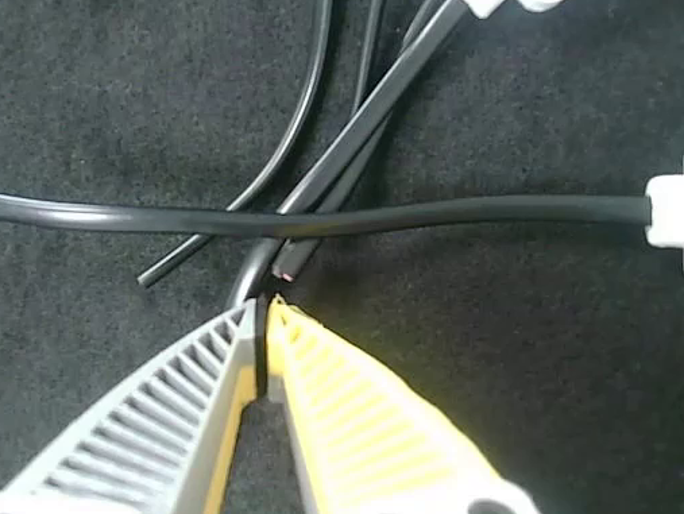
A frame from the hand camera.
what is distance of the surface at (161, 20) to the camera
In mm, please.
139 millimeters from the camera.

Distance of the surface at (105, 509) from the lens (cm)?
About 7.2 centimeters.

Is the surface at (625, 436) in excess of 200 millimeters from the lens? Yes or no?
no

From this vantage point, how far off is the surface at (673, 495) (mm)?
I'd estimate 126 millimeters.

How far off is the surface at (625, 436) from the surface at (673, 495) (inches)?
Roughly 0.5 inches.

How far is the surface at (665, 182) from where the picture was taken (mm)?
111 millimeters from the camera.

